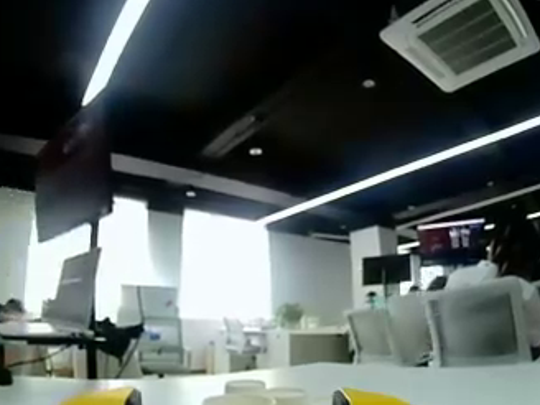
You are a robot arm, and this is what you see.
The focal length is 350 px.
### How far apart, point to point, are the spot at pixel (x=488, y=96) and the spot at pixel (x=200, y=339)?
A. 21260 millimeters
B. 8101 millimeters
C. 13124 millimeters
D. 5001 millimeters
D. 5001 millimeters

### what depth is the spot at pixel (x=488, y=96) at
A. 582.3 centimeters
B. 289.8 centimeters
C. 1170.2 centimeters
B. 289.8 centimeters

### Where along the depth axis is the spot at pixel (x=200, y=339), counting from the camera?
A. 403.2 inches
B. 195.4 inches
B. 195.4 inches

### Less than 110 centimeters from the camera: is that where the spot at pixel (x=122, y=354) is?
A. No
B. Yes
A. No

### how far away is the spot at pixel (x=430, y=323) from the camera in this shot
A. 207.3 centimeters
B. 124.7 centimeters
B. 124.7 centimeters

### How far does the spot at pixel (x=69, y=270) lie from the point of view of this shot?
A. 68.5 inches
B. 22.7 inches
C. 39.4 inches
C. 39.4 inches

